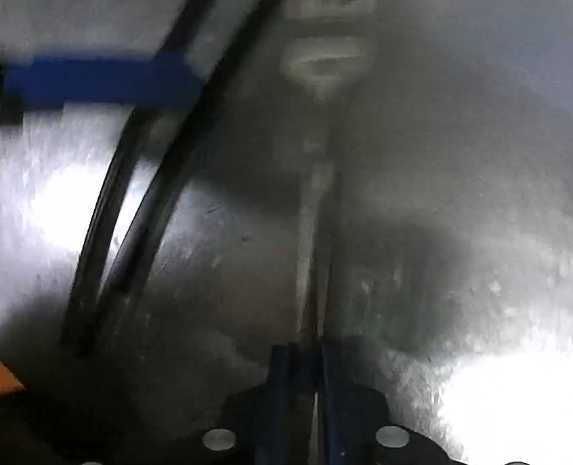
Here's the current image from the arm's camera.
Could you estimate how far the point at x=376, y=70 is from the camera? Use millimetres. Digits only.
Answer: 159
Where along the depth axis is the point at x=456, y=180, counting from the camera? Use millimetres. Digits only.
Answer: 155
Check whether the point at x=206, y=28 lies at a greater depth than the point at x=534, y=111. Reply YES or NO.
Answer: YES
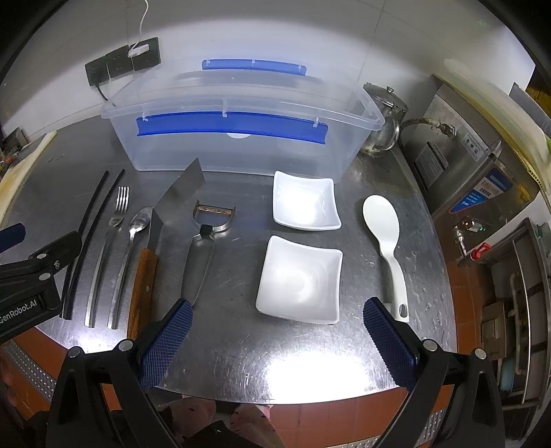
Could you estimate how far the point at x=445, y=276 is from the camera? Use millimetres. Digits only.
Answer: 273
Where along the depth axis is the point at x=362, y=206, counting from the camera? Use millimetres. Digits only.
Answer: 301
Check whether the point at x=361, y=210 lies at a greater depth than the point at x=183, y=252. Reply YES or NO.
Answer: YES
